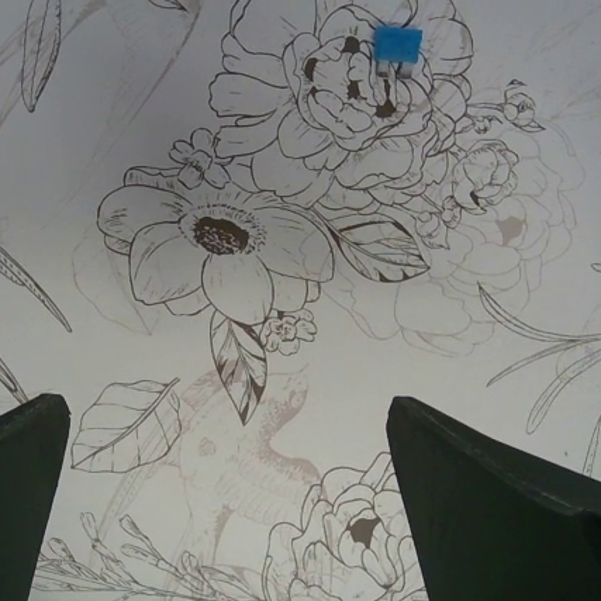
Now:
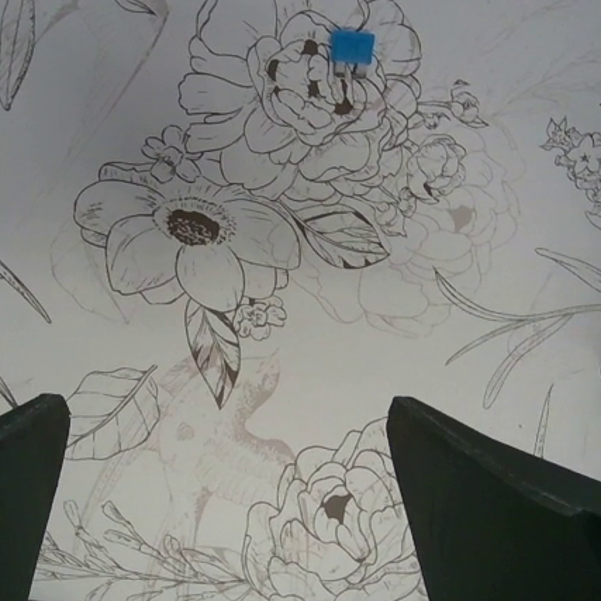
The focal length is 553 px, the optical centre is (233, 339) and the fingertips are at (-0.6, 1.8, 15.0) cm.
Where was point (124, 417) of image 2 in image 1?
[144, 430]
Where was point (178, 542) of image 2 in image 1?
[196, 559]
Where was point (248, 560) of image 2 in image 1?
[268, 581]
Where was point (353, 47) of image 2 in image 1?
[398, 44]
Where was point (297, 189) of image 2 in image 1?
[332, 197]
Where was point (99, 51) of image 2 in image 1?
[127, 49]
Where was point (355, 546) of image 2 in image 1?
[381, 572]
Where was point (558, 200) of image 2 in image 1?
out of view
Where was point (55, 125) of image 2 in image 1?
[80, 128]
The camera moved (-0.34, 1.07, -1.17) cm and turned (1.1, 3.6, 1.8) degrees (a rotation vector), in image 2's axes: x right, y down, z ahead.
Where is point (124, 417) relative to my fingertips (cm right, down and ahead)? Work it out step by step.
In image 1: (144, 430)
Lens distortion: small
Corrected for the turn = (144, 430) rotated by (-1.1, -3.6, -1.8) degrees = (111, 445)
Shift in y = 445 - 417 = 28 px
Pixels from centre = 445 - 339 = 106 px
Depth = (focal length * move down - pixels from centre * move ahead) / shift = (553 * 1.07 - 106 * (-1.17)) / 28 = (591.71 - (-124.02)) / 28 = 715.73 / 28 = 25.6 cm
Right of the camera = (x - centre x) * depth / focal length = (124 - 233) * 25.6 / 553 = -5.0 cm
Down from the camera = (y - centre y) * depth / focal length = (417 - 339) * 25.6 / 553 = 3.6 cm
From the fingertips = (right, down, depth) - fingertips = (-5.0, 3.6, 25.6) - (-0.6, 1.8, 15.0) = (-4.4, 1.8, 10.6) cm
Would the fingertips close on that exact spot? no
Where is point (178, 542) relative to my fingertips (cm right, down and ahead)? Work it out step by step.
In image 1: (196, 559)
Lens distortion: small
Corrected for the turn = (196, 559) rotated by (-1.1, -3.6, -1.8) degrees = (168, 574)
Shift in y = 574 - 542 = 32 px
Pixels from centre = 574 - 339 = 235 px
Depth = (focal length * move down - pixels from centre * move ahead) / shift = (553 * 1.07 - 235 * (-1.17)) / 32 = (591.71 - (-274.95)) / 32 = 866.66 / 32 = 27.1 cm
Right of the camera = (x - centre x) * depth / focal length = (178 - 233) * 27.1 / 553 = -2.7 cm
Down from the camera = (y - centre y) * depth / focal length = (542 - 339) * 27.1 / 553 = 9.9 cm
From the fingertips = (right, down, depth) - fingertips = (-2.7, 9.9, 27.1) - (-0.6, 1.8, 15.0) = (-2.1, 8.1, 12.1) cm
Would the fingertips close on that exact spot? no
